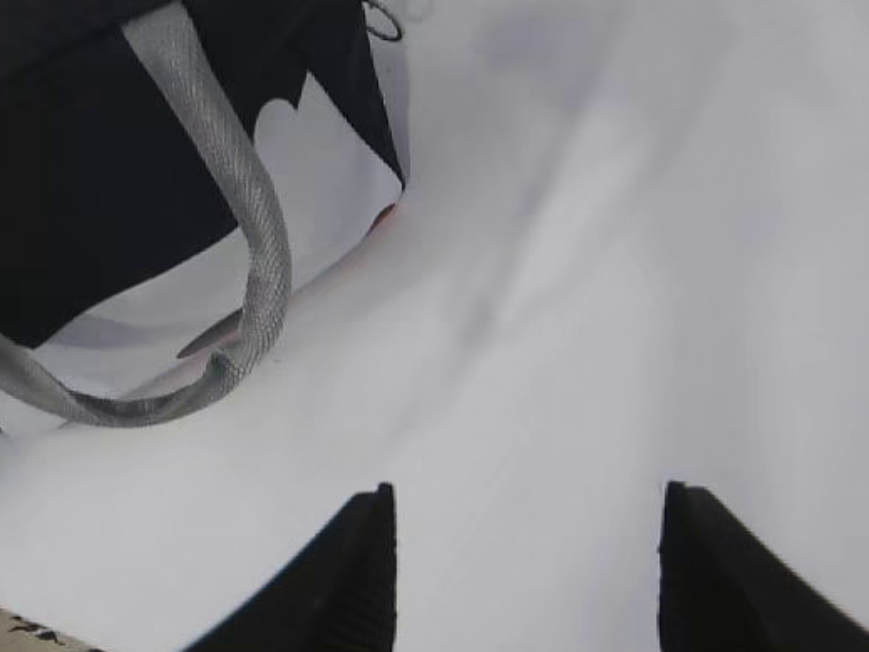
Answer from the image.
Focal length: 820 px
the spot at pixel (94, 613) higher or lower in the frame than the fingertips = lower
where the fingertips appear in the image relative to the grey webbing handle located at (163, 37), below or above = below
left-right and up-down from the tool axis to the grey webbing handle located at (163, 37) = left by 10cm; up by 6cm
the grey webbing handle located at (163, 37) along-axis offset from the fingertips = 17cm
